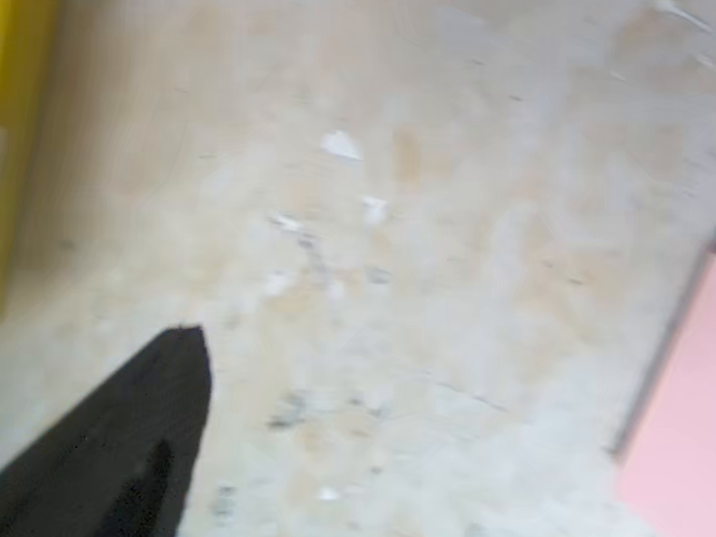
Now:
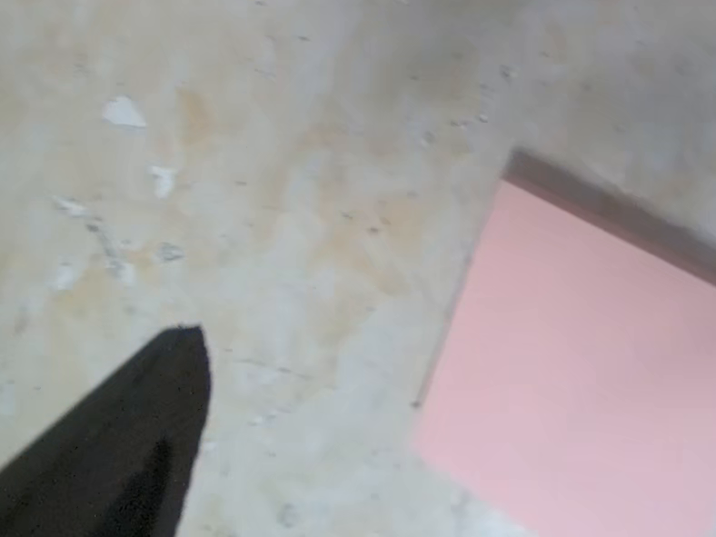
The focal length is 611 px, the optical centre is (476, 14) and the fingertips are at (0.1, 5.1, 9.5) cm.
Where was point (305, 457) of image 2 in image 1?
[496, 483]
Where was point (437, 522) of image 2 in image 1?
out of view
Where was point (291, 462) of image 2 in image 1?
[482, 486]
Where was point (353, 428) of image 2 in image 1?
[544, 463]
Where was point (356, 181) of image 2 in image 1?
[560, 234]
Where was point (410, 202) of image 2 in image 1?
[612, 260]
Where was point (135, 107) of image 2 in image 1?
[352, 141]
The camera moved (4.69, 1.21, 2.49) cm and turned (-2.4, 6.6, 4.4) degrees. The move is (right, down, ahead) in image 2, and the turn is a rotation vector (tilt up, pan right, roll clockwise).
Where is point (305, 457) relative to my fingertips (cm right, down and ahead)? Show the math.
Match in image 1: (496, 483)
Lens distortion: small
Corrected for the turn = (496, 483) rotated by (2.4, -6.6, -4.4) degrees = (460, 443)
Shift in x = 460 - 305 = 155 px
Pixels from centre = 460 - 476 = -16 px
Depth = (focal length · move right - pixels from centre · move ahead) / shift = (611 · 4.69 - (-16) · 2.49) / 155 = (2865.59 - (-39.84)) / 155 = 2905.43 / 155 = 18.7 cm
Right of the camera ≈ -5.3 cm
Down from the camera ≈ 12.7 cm
From the fingertips = (right, down, depth) - fingertips = (-5.3, 12.7, 18.7) - (0.1, 5.1, 9.5) = (-5.4, 7.6, 9.2) cm
Between the fingers? no
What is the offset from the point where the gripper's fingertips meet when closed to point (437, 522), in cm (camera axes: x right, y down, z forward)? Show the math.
Match in image 1: out of view, so can't triangulate
Depth ≈ 17.8 cm
Right of the camera ≈ -1.2 cm
Down from the camera ≈ 13.9 cm
From the fingertips = (right, down, depth) - fingertips = (-1.2, 13.9, 17.8) - (0.1, 5.1, 9.5) = (-1.3, 8.8, 8.3) cm
Between the fingers? no
